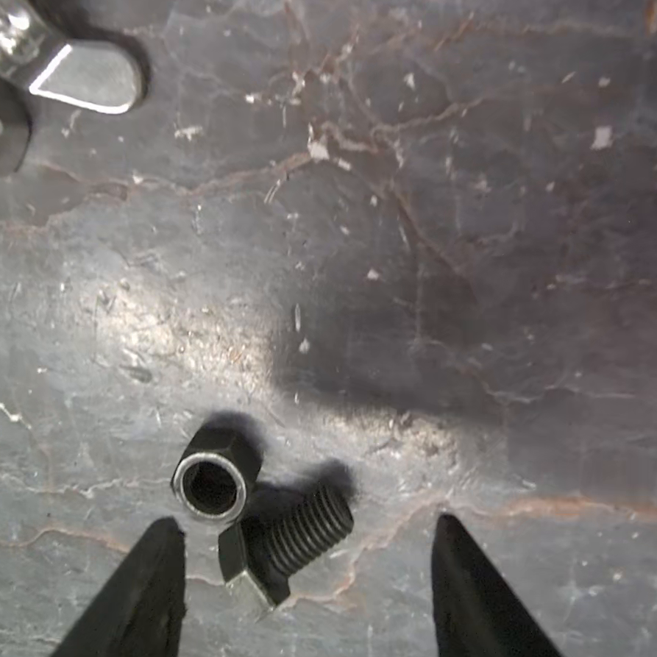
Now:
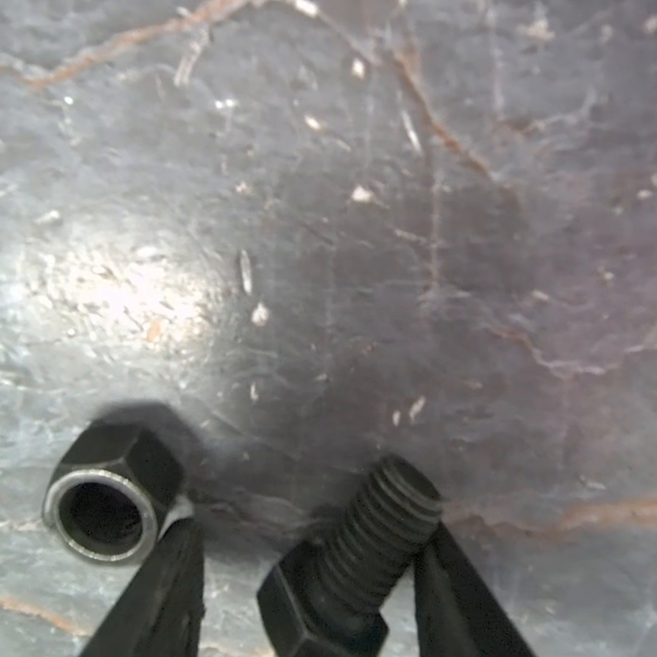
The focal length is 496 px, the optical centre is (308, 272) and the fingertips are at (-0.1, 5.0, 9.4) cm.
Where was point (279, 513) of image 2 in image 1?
[308, 487]
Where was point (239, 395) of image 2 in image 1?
[287, 399]
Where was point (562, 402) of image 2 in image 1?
[503, 421]
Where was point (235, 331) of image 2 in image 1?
[287, 356]
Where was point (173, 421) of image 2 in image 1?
[241, 415]
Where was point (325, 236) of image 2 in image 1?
[349, 299]
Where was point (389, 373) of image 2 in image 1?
[387, 391]
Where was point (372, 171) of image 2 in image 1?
[380, 261]
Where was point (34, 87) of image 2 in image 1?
[180, 199]
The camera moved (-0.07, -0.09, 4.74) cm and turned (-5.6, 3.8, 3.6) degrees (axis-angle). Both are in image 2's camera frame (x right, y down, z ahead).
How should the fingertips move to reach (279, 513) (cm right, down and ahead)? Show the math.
Same point in image 1: (308, 487)
Lens distortion: small
Without the rotation = (308, 487) rotated by (5.6, -3.8, -3.6) degrees = (287, 432)
Shift in y = 432 - 513 = -81 px
Pixels from centre = 432 - 272 = 160 px
Depth = (focal length * move down - pixels from centre * move ahead) / shift = (496 * (-0.09) - 160 * 4.74) / (-81) = (-44.64 - 758.4) / (-81) = -803.04 / (-81) = 9.9 cm
Right of the camera: about -0.6 cm
Down from the camera: about 4.5 cm
From the fingertips = (right, down, depth) - fingertips = (-0.6, 4.5, 9.9) - (-0.1, 5.0, 9.4) = (-0.5, -0.5, 0.5) cm
Between the fingers? maybe
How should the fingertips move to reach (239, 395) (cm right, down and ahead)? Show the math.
Same point in image 1: (287, 399)
Lens distortion: small
Without the rotation = (287, 399) rotated by (5.6, -3.8, -3.6) degrees = (261, 351)
Shift in y = 351 - 395 = -44 px
Pixels from centre = 351 - 272 = 79 px
Depth = (focal length * move down - pixels from centre * move ahead) / shift = (496 * (-0.09) - 79 * 4.74) / (-44) = (-44.64 - 374.46) / (-44) = -419.1 / (-44) = 9.5 cm
Right of the camera: about -1.3 cm
Down from the camera: about 2.2 cm
From the fingertips = (right, down, depth) - fingertips = (-1.3, 2.2, 9.5) - (-0.1, 5.0, 9.4) = (-1.2, -2.8, 0.1) cm
Between the fingers? no
